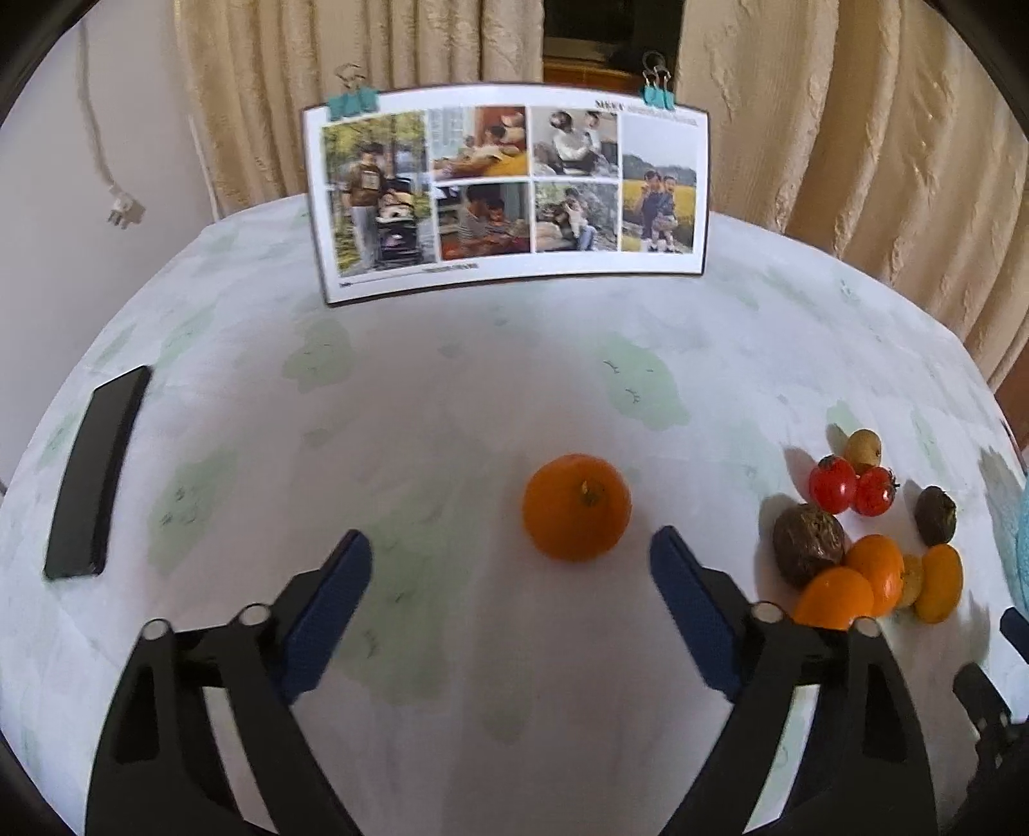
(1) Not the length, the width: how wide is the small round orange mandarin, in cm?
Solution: 3.8 cm
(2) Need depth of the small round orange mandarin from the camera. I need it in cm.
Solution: 12.5 cm
